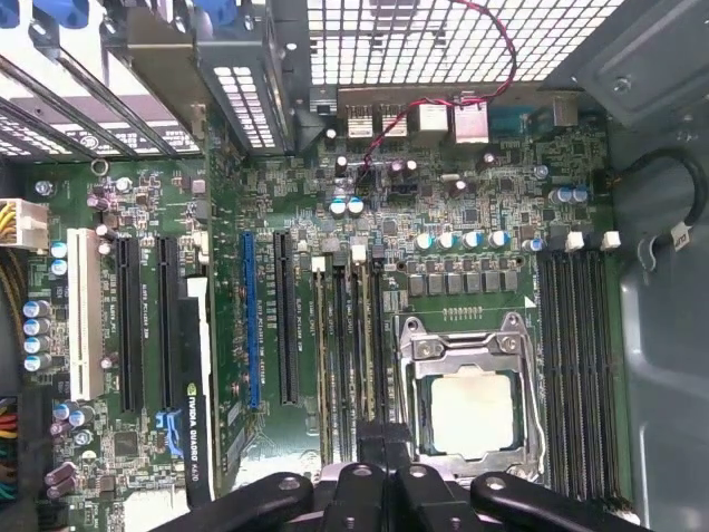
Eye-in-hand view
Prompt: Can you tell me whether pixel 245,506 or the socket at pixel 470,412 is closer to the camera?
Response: pixel 245,506

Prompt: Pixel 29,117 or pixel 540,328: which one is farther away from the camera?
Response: pixel 540,328

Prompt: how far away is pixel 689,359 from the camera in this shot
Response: 8.2 inches

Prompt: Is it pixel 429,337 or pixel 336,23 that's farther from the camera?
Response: pixel 429,337

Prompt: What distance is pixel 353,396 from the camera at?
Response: 9.2 inches

